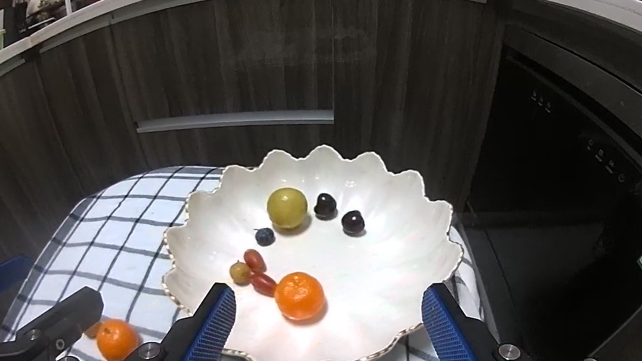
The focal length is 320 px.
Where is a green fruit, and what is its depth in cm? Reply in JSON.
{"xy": [287, 208], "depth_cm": 35.4}
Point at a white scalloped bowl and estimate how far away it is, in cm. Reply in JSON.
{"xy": [375, 308], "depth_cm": 28.7}
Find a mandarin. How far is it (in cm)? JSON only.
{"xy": [300, 296], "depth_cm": 26.7}
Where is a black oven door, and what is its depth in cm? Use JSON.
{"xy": [581, 206], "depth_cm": 38.5}
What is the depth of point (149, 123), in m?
0.80
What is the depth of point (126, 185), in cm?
46.3
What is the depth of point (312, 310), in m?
0.27
